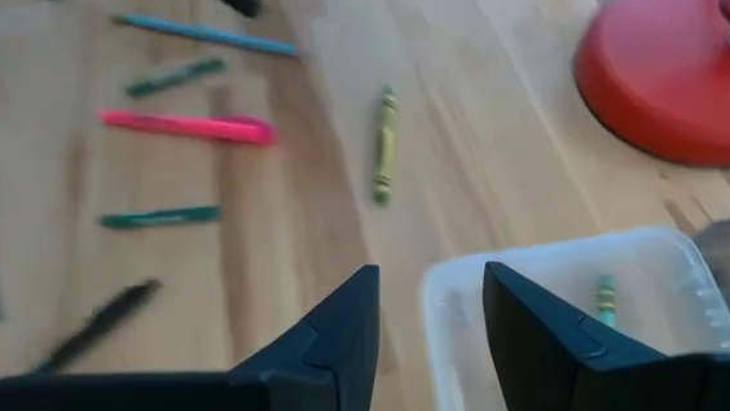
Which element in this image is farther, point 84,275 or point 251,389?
point 84,275

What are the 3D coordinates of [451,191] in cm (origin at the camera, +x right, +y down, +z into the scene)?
(5.4, -0.9, 26.2)

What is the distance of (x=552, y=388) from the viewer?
0.065 metres

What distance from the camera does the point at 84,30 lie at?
37.6cm

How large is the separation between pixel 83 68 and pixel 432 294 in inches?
13.18

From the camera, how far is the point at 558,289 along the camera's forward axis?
224 mm

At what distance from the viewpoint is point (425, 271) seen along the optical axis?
241mm

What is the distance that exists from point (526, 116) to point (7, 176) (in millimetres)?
366

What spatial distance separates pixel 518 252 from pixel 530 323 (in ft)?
0.513

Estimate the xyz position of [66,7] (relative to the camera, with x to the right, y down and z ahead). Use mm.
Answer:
(-269, -179, 393)

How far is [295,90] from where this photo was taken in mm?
314

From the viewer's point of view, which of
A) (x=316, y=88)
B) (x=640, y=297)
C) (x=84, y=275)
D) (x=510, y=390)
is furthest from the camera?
(x=316, y=88)

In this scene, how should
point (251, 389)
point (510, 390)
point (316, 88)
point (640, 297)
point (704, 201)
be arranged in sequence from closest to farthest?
1. point (251, 389)
2. point (510, 390)
3. point (640, 297)
4. point (704, 201)
5. point (316, 88)

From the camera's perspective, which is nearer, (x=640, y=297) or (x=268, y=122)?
(x=640, y=297)

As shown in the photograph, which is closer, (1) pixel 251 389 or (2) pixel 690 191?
(1) pixel 251 389

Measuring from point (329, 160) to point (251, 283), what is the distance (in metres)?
0.093

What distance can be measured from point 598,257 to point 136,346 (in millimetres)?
255

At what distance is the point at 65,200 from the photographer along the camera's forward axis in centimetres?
29.4

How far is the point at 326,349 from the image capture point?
0.064 m

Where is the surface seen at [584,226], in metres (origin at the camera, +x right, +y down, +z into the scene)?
(0.130, 0.012, 0.241)

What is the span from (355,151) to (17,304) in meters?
0.226

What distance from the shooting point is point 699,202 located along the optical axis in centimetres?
23.8

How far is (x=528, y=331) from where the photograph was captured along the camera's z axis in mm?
72
